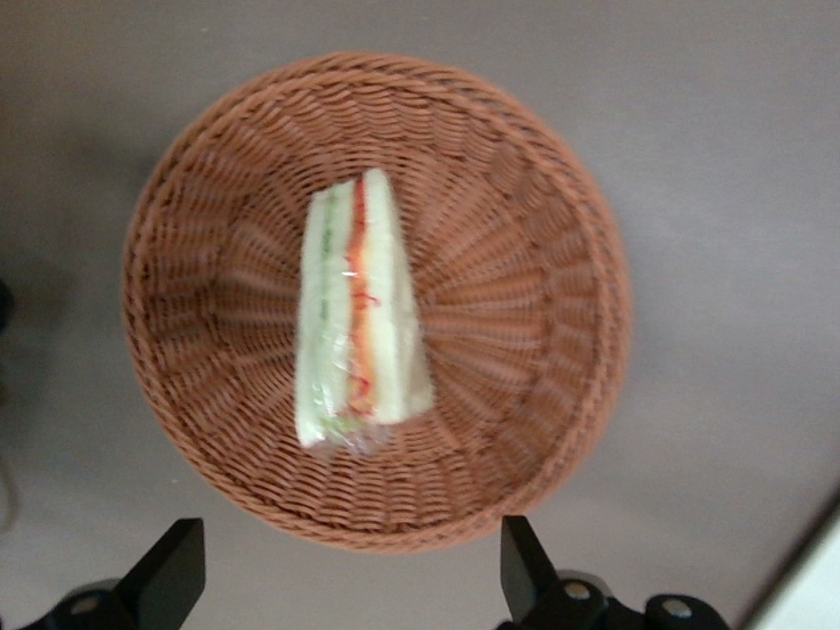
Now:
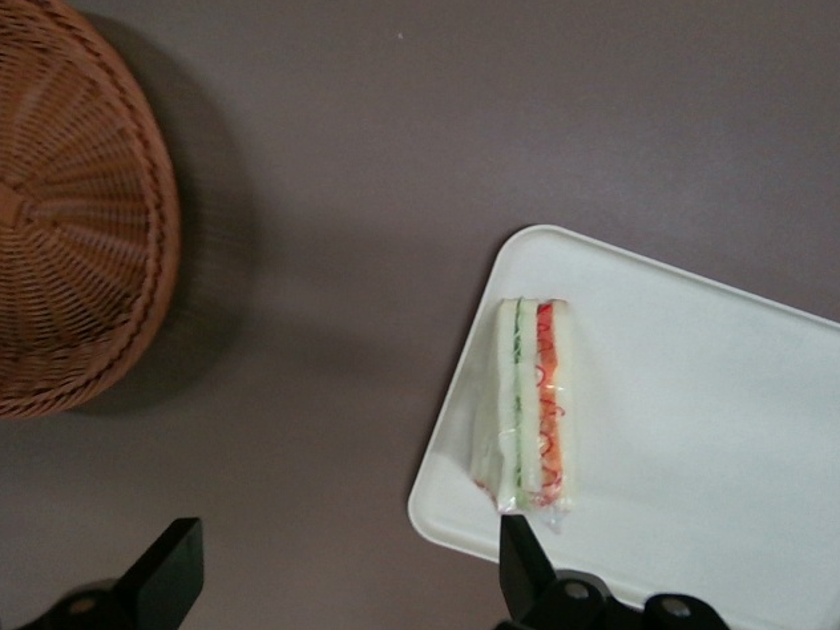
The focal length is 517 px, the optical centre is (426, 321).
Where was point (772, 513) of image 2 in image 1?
out of view
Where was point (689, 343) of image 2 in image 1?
out of view
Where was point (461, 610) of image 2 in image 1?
out of view
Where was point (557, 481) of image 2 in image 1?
out of view
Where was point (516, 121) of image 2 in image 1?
out of view
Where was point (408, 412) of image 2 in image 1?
[758, 554]
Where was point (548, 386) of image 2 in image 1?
out of view
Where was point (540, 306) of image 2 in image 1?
out of view
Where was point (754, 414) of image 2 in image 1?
out of view
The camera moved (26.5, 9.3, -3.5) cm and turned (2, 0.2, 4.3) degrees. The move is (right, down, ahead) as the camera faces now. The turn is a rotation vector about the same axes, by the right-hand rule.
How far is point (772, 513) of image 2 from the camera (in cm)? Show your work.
Match in image 1: out of view, so can't triangulate
Estimated depth ≈ 39.9 cm
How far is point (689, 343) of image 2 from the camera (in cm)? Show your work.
Match in image 1: out of view, so can't triangulate
Estimated depth ≈ 37.3 cm
